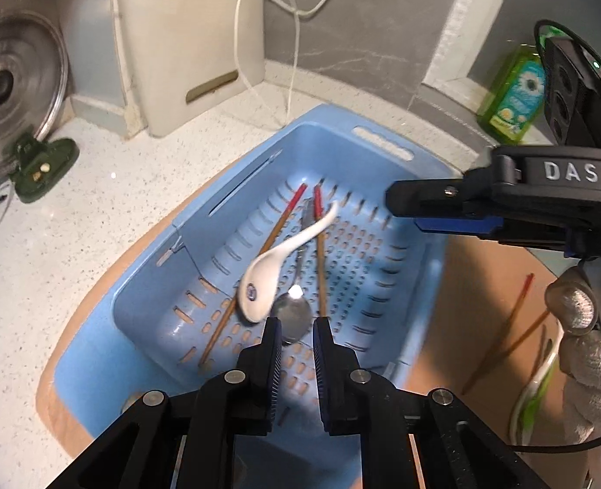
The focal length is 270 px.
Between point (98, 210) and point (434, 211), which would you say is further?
point (98, 210)

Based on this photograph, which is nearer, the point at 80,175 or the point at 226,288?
the point at 226,288

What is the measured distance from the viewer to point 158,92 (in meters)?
0.286

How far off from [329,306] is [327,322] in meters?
0.123

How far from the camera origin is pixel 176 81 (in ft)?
0.993

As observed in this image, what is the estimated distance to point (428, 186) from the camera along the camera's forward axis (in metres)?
0.118

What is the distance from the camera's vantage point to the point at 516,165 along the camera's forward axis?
0.214 ft

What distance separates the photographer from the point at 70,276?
0.202 m

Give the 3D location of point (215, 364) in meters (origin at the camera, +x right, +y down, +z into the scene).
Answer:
(-0.067, 0.094, 0.189)

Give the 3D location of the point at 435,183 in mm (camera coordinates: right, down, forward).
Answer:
(65, -30, 115)

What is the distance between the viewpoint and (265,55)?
0.447 metres

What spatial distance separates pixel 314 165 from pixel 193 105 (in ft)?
0.758

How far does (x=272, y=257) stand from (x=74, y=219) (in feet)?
0.838

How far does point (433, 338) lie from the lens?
20.9 centimetres

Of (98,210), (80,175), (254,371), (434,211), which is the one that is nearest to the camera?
(254,371)

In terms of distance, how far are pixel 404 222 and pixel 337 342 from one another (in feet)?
0.513

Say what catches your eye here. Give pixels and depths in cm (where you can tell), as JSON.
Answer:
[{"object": "steel pot lid", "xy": [2, 93]}, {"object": "speckled stone counter", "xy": [98, 228], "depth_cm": 24.0}, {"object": "green holder", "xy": [41, 167]}, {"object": "pale cutting board", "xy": [185, 54], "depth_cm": 28.5}, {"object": "grey marbled backsplash", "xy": [346, 32], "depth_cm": 35.2}]

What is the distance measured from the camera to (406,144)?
281 mm
